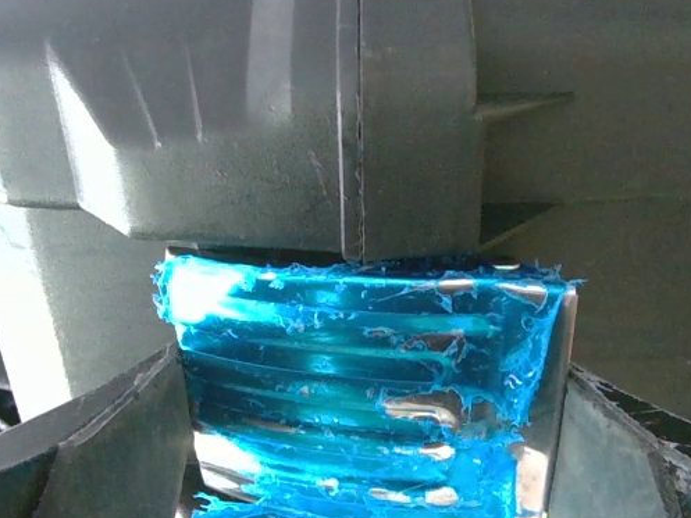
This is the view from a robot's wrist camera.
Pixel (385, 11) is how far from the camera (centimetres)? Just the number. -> 10.6
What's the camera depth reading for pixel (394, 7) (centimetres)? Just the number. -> 10.6
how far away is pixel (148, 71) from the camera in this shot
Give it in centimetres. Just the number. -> 11.9
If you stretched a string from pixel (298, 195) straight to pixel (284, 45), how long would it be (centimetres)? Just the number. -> 2.8
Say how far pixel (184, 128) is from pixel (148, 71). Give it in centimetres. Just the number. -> 1.5
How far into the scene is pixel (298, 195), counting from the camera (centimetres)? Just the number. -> 11.6
